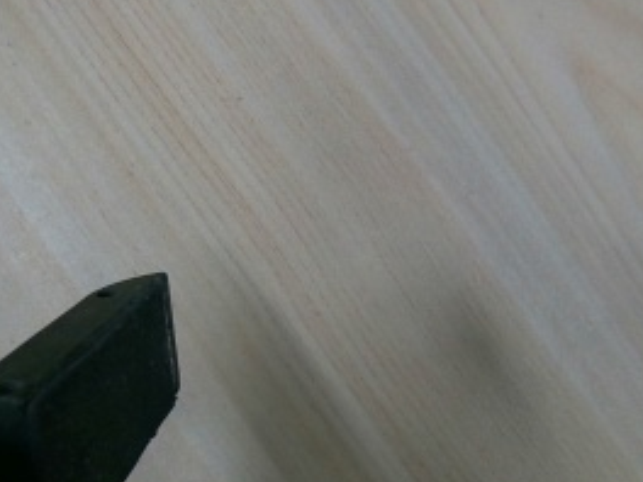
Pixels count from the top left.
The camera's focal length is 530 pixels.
From the lens, the spot at <174, 429> is about 12cm away.
The z-distance from the camera to the spot at <556, 222> is 13cm.
As far as I can tell, the spot at <624, 37> is 14cm from the camera.
The camera depth at the spot at <602, 54> is 14cm.
Seen from the camera, the spot at <488, 356> lies at a depth of 13cm.
Relative to the camera, the spot at <332, 54> sits at a depth of 13cm.
